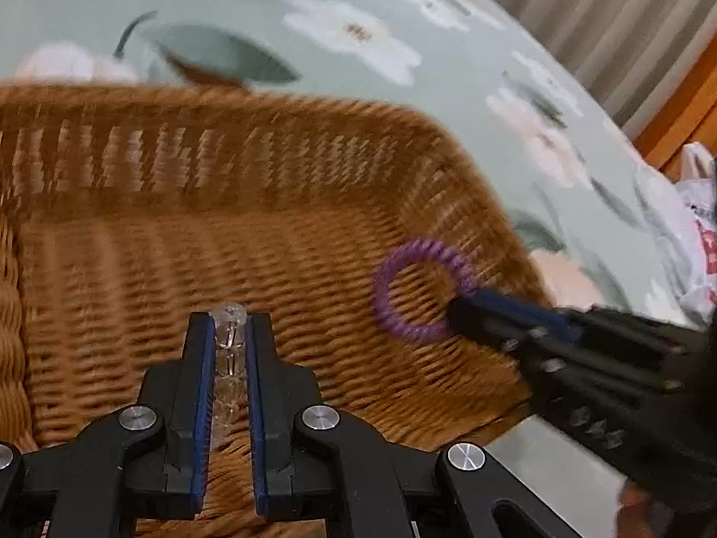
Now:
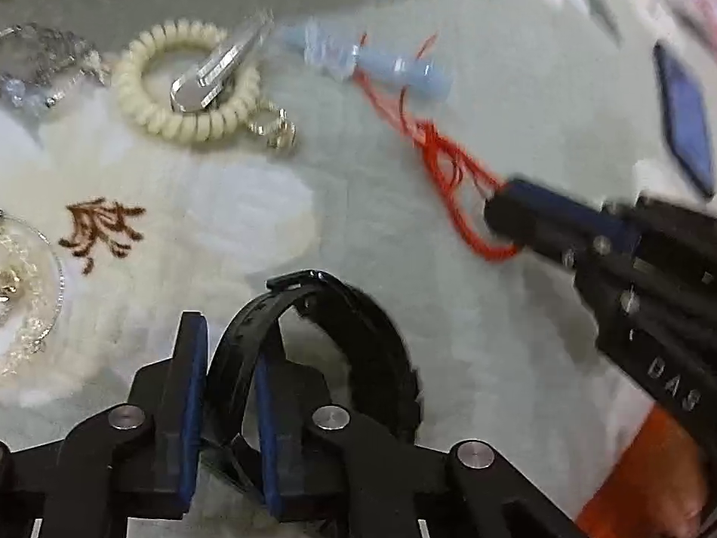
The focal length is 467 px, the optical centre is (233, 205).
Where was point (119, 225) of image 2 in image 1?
out of view
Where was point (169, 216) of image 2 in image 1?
out of view
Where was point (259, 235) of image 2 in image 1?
out of view
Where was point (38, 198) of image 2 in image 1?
out of view
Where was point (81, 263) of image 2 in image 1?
out of view
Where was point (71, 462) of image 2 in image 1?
on the gripper
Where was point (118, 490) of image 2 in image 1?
on the gripper
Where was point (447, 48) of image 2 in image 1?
hidden
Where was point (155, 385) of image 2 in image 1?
on the gripper
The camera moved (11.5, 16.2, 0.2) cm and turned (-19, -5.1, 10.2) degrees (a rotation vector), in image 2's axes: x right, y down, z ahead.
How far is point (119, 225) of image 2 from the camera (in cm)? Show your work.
Same point in image 1: out of view, so can't triangulate
Estimated depth: about 15.1 cm
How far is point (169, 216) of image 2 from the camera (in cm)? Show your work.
Same point in image 1: out of view, so can't triangulate
Estimated depth: about 15.5 cm
